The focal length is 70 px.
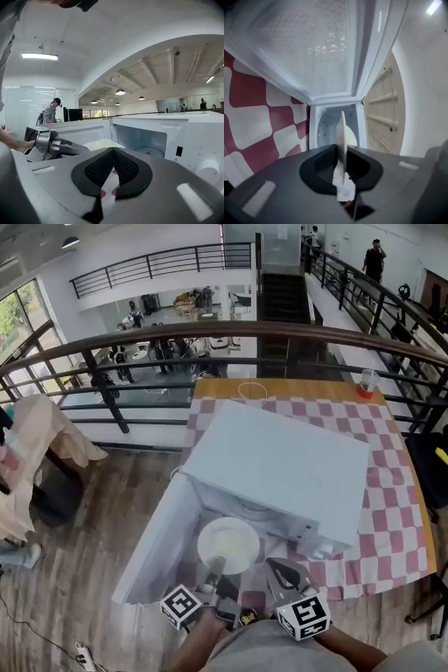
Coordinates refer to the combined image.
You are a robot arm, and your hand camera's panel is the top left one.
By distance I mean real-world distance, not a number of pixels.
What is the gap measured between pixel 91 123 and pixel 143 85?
574.3 centimetres

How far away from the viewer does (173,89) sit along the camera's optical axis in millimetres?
3673

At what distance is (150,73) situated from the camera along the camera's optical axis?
3543mm

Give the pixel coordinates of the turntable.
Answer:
(149, 152)

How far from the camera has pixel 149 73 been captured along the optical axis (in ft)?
12.07

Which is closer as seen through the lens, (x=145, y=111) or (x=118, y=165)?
(x=118, y=165)

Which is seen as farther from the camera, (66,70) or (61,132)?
(66,70)

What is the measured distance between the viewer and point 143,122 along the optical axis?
18.0 centimetres

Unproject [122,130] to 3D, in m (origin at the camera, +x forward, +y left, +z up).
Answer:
(0.410, -0.064, -0.118)

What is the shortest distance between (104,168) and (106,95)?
5361mm

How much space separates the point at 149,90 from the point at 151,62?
253.9 cm

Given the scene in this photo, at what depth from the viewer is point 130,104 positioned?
590.0 cm

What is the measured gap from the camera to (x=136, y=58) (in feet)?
3.71

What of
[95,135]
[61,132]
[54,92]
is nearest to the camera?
[61,132]

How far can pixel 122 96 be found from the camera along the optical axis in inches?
233.89

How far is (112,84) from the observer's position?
4.50m

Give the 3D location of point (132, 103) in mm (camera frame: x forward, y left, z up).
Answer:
(5717, -1834, 746)

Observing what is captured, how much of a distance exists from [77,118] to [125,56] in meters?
1.78
